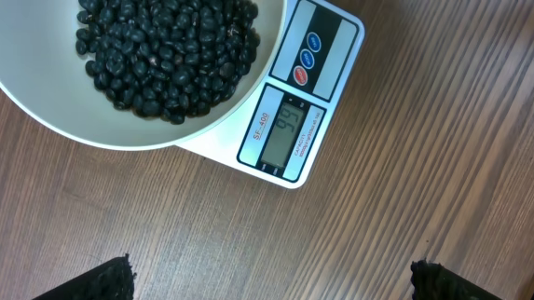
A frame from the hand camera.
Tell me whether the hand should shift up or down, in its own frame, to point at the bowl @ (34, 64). Shift up.
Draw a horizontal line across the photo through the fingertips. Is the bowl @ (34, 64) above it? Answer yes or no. Yes.
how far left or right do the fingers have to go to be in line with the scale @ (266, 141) My estimate is 1.1 centimeters to the left.
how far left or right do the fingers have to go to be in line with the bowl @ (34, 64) My estimate is 14.8 centimeters to the left.
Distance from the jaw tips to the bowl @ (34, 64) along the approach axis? Close to 11.8 centimeters.
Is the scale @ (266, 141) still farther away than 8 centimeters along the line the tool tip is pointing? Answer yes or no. Yes
